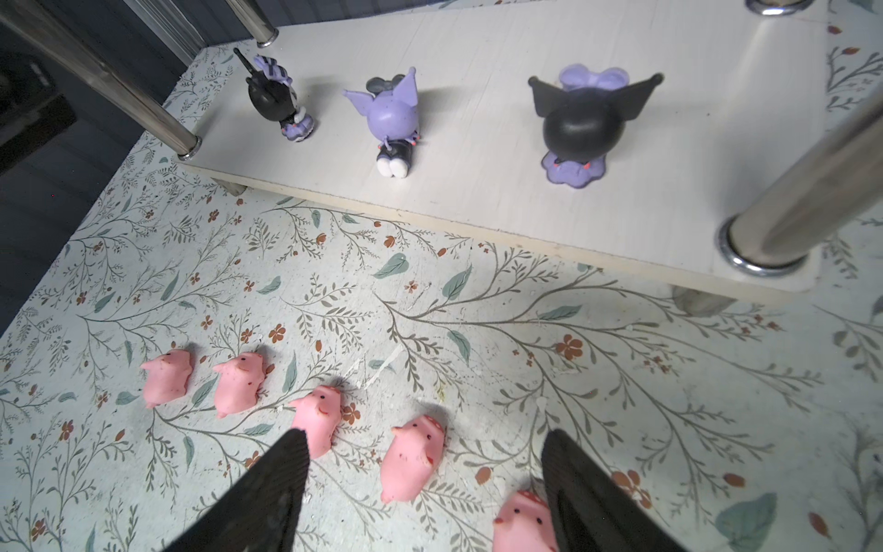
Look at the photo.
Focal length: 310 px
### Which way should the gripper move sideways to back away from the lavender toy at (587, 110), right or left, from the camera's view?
left

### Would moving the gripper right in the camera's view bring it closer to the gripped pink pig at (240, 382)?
no

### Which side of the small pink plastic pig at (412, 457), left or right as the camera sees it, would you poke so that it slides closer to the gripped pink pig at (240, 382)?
right

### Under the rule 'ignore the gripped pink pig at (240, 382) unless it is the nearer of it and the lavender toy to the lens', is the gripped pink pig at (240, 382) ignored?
yes

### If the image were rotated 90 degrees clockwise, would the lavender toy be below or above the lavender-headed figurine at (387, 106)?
below

